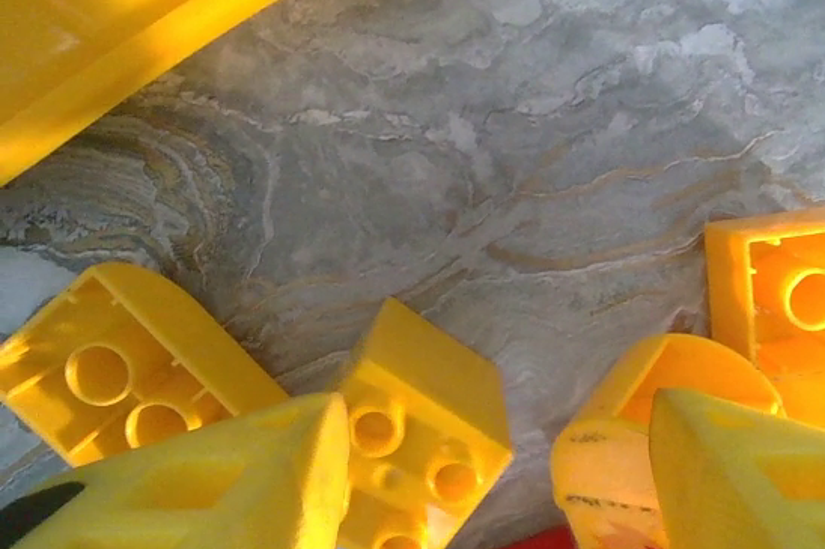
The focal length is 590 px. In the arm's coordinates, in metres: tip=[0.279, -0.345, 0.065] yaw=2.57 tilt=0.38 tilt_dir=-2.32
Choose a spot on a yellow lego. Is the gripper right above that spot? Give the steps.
Yellow lego: at (122, 366)
Spot straight below the gripper: (483, 336)
Gap right in the image ≈ -0.073 m
Gap up in the image ≈ 0.001 m
Image right, in the arm's axes = (cos(yaw), sin(yaw)) = (cos(2.57), sin(2.57)) = (-0.841, 0.541)
Image up, in the arm's axes = (-sin(yaw), cos(yaw)) = (-0.541, -0.841)
Move = gap right * image right + gap up * image up = -0.073 * (-0.841, 0.541) + 0.001 * (-0.541, -0.841) = (0.061, -0.040) m
Target = tip + move = (0.279, -0.345) + (0.061, -0.040) = (0.340, -0.385) m
Distance to move = sqrt(0.061^2 + (-0.040)^2) = 0.073 m
Lined up (within 0.02 m)? 0.073 >= 0.02, so no
